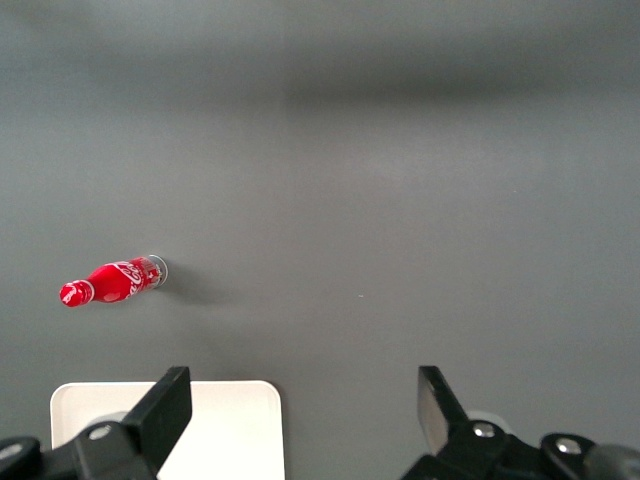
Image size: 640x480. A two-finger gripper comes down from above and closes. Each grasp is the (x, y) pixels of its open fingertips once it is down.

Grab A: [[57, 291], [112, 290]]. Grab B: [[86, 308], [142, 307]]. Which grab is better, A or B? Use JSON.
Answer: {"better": "A", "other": "finger_hits_object"}

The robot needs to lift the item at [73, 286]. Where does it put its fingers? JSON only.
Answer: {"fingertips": [[85, 269], [98, 309]]}

